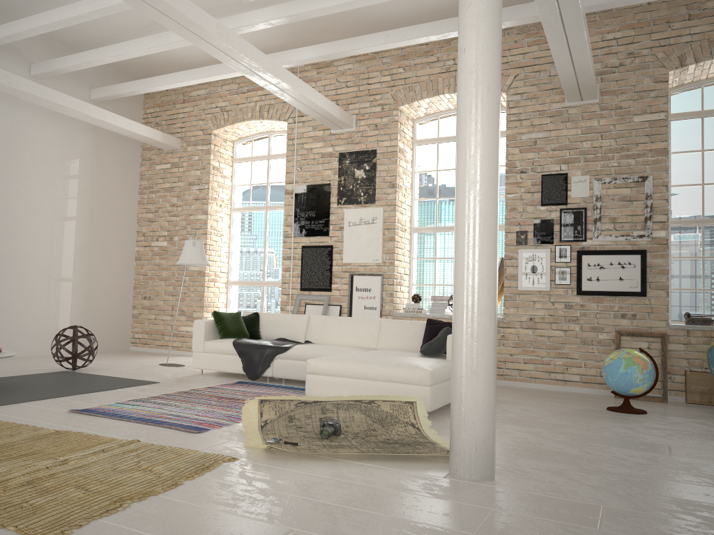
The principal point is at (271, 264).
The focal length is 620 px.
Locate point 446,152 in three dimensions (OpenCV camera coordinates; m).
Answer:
(2.55, -1.63, 9.03)

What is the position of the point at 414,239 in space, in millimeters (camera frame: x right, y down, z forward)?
(2114, -359, 9175)

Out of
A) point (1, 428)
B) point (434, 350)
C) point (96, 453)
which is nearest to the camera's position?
point (96, 453)

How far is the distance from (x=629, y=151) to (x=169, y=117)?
705cm

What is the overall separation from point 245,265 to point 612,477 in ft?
25.0

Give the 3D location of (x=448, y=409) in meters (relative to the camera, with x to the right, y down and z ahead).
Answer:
(1.63, 1.33, 5.70)

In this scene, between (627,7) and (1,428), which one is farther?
(627,7)

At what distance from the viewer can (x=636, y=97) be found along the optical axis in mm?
7235

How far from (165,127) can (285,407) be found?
741cm

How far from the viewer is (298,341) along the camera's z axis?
770 centimetres

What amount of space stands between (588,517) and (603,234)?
17.6 feet

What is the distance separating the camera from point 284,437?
420 cm

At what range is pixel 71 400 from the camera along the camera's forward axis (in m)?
5.39

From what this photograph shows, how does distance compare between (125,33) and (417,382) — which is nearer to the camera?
(417,382)

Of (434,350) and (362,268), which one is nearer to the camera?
(434,350)

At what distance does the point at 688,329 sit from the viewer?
22.3ft

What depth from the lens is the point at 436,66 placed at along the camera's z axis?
8.49 meters

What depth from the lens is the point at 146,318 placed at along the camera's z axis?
1077 cm

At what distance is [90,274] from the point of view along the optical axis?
10.1m

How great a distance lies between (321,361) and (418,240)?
4.16m

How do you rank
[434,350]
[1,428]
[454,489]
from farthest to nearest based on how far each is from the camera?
[434,350] → [1,428] → [454,489]

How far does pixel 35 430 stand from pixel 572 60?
20.1 ft

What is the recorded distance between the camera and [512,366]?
7702 millimetres
